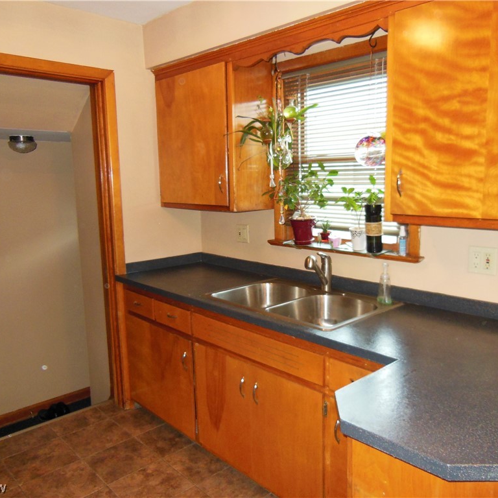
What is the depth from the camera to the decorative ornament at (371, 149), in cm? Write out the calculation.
Edges: (370, 135), (370, 167)
Actual size across the line of sight: about 13.6 cm
Apparent size = 167 - 135 = 32 px
Focal length: about 480 px
Depth = focal length * actual size / apparent size = 480 * 13.6 / 32 = 204.0 cm
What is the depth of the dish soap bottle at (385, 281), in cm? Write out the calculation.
Edges: (384, 262), (387, 305)
Actual size across the line of sight: about 19.9 cm
Apparent size = sqrt((387 - 384)^2 + (305 - 262)^2) = 43 px
Depth = focal length * actual size / apparent size = 480 * 19.9 / 43 = 222.1 cm
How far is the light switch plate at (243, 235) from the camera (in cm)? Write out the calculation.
Edges: (242, 224), (242, 242)
Actual size across the line of sight: about 11.8 cm
Apparent size = 242 - 224 = 18 px
Depth = focal length * actual size / apparent size = 480 * 11.8 / 18 = 314.7 cm
